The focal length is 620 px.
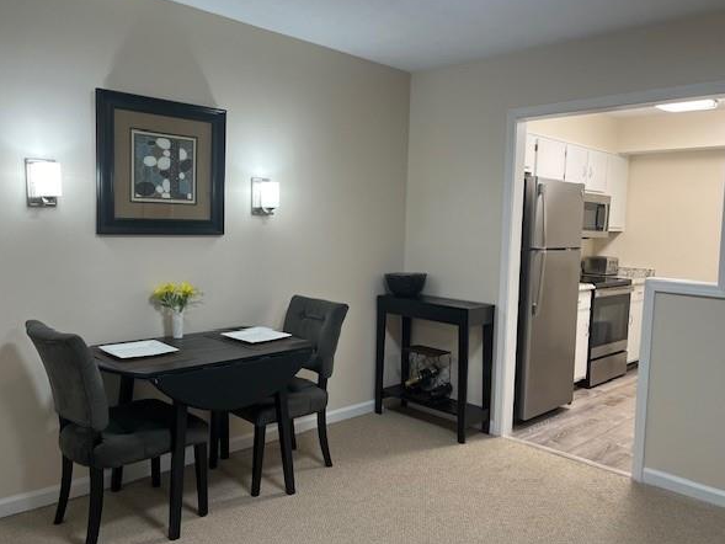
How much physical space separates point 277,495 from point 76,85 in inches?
83.9

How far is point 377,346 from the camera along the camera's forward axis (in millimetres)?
4301

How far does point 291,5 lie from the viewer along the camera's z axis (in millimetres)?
3080

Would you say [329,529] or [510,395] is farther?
[510,395]

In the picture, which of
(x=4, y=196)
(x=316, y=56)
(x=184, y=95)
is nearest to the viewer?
(x=4, y=196)

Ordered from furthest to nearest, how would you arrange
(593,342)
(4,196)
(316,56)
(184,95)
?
(593,342), (316,56), (184,95), (4,196)

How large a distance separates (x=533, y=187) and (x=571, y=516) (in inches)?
79.0

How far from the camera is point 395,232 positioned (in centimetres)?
440

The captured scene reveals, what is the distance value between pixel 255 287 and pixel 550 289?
1.97 metres

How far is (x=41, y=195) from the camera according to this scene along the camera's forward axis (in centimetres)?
268

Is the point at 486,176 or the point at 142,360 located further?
the point at 486,176

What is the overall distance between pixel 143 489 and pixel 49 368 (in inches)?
35.4

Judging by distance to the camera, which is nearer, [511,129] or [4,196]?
[4,196]

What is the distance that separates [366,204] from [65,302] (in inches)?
78.9

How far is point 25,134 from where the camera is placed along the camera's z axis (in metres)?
2.69

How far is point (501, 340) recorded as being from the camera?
392cm

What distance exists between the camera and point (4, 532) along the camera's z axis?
2.59 meters

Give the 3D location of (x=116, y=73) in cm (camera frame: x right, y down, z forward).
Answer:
(-116, -94, 294)

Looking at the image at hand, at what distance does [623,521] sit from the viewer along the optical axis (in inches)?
112

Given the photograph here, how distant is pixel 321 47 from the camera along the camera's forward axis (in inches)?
150

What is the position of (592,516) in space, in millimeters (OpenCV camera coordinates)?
(1082, 1149, 2877)

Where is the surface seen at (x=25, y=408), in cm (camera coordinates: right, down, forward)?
(-151, 61, 277)

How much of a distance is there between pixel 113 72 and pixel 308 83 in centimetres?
119
